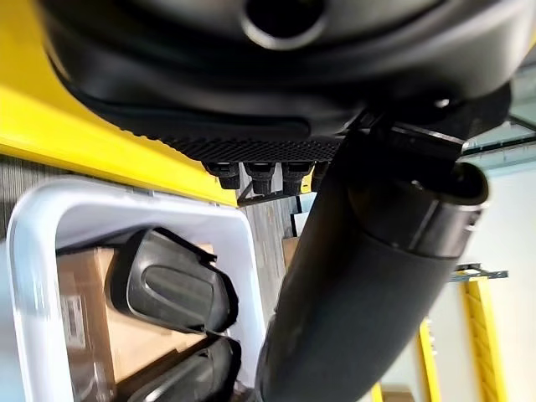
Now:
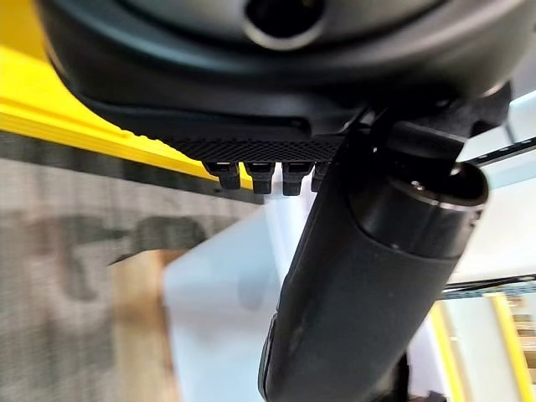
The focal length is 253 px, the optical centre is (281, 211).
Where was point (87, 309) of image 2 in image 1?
out of view
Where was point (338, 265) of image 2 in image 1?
on the gripper
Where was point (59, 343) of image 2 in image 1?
out of view
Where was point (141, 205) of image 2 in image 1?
out of view
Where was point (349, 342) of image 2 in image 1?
on the gripper
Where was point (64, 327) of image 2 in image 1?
out of view
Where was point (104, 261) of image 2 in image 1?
out of view
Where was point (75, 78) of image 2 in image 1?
on the gripper
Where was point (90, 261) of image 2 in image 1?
out of view
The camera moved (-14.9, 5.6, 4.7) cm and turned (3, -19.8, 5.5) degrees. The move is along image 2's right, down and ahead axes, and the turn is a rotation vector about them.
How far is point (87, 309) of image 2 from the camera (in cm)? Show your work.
In image 1: out of view, so can't triangulate
Estimated depth ≈ 43.1 cm
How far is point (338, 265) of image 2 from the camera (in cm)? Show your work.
In image 1: it moves with the camera, so can't triangulate
Estimated depth ≈ 6.3 cm
